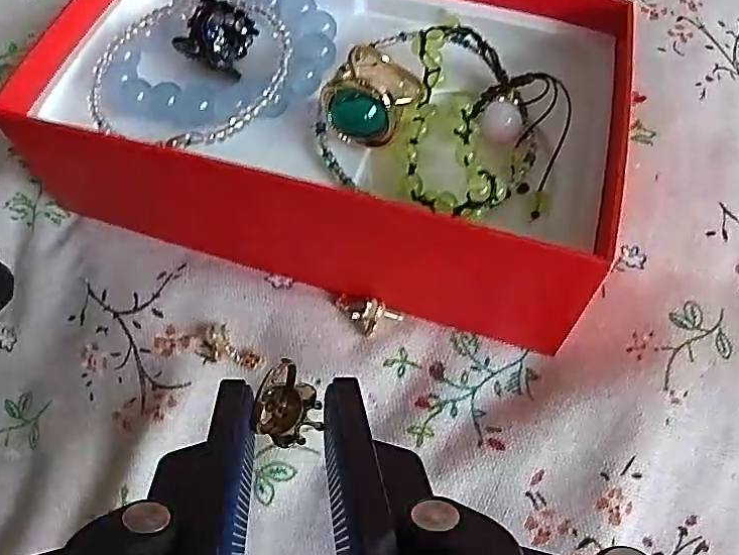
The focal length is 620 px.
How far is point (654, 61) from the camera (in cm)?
20.2
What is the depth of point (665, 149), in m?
0.187
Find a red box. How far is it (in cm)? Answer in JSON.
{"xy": [515, 288], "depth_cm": 14.2}
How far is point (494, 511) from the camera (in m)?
0.146
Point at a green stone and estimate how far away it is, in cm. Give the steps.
Pixel: (358, 115)
Opposite edges: (328, 102), (388, 129)
Apparent span = √((388 − 328)² + (129 − 102)²) = 66 px
Physical span ≈ 1.7 cm
Distance from the camera = focal length × physical span ÷ apparent span = 620 × 1.7 ÷ 66 = 16.0 cm
